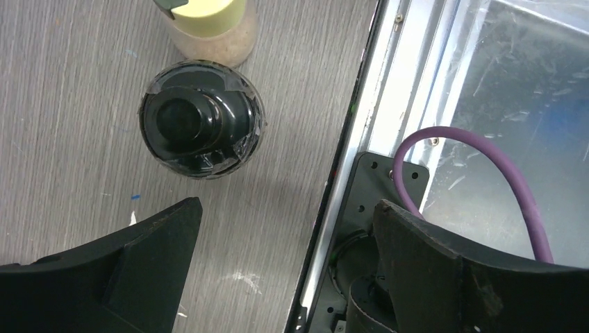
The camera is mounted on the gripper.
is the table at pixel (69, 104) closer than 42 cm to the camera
Yes.
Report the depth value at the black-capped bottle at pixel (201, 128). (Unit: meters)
0.112
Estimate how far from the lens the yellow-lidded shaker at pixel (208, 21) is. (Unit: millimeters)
141
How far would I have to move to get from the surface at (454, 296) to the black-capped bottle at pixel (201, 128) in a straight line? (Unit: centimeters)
9.7
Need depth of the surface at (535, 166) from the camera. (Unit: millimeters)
289
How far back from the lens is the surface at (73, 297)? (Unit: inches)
2.5
